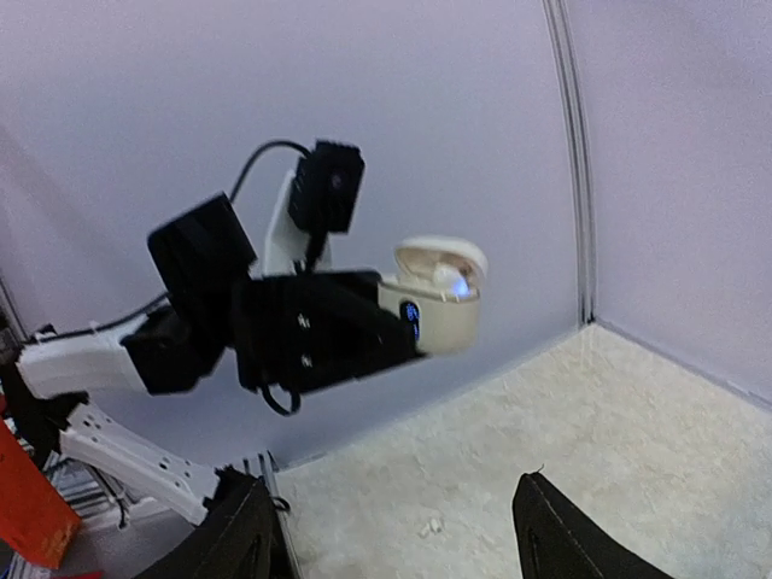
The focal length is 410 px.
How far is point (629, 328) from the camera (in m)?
0.762
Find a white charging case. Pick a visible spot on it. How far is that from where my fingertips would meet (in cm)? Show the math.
Where the fingertips would meet: at (392, 500), depth: about 9.3 cm
White charging case: at (443, 319), depth: about 17.1 cm
Forward = object depth - fingertip depth = 17.1 - 9.3 = 7.8 cm
Right of the fingertips: about 2.2 cm
Down from the fingertips: about -4.0 cm
Total distance = sqrt(forward^2 + right^2 + down^2) = sqrt(7.8^2 + 2.2^2 + (-4.0)^2) = 9.0 cm
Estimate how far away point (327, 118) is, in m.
0.548
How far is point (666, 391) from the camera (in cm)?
57.0
